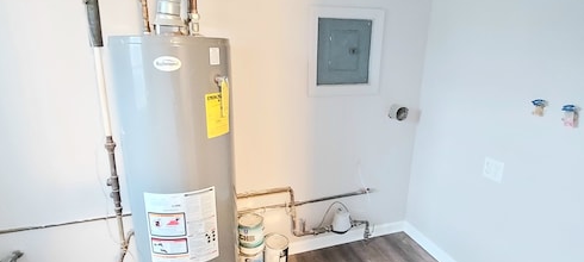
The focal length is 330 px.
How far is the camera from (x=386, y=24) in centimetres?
207

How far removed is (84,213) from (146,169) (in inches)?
28.0

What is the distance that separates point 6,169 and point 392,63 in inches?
85.7

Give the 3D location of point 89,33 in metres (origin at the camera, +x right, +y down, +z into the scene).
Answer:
(-0.85, -0.41, 1.43)

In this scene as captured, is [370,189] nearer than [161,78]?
No

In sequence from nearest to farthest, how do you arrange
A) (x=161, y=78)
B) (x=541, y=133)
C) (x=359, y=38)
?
(x=161, y=78) → (x=541, y=133) → (x=359, y=38)

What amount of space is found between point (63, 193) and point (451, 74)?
2.27 m

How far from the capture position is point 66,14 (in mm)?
1539

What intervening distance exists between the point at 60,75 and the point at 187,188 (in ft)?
2.79

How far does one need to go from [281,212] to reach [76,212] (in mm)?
1137

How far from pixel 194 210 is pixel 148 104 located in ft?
1.55

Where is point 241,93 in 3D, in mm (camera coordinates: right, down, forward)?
(-280, -209, 1869)

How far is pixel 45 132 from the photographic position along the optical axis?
1637mm

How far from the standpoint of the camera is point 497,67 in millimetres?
1723

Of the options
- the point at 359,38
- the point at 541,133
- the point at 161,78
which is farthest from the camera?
the point at 359,38

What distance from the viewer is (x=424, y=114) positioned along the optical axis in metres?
2.28

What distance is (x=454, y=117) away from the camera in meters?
2.03

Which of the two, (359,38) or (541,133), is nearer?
(541,133)

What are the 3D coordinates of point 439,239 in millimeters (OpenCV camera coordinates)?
(1004, 742, 2205)

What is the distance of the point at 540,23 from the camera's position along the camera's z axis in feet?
4.92

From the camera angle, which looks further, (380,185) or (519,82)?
(380,185)

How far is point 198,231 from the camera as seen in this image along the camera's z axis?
4.69ft

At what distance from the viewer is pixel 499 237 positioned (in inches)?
69.5
